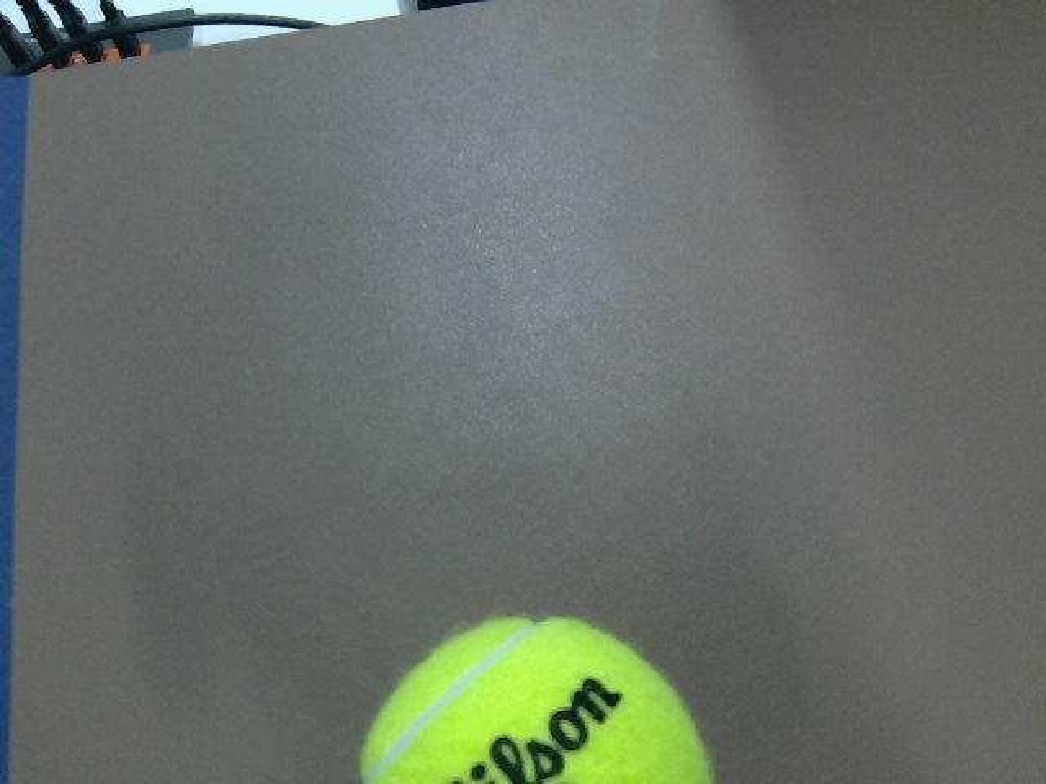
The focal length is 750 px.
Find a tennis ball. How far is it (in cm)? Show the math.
Location: (520, 701)
Endpoints: (388, 700), (679, 700)
Size in the image = 679 − 388 = 291 px
Real size ≈ 5.5 cm
Distance from the camera = focal length × real size / size in the image = 750 × 5.5 / 291 = 14.2 cm
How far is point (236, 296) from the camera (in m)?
0.221
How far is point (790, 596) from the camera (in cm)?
19.5
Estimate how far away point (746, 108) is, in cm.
24.2
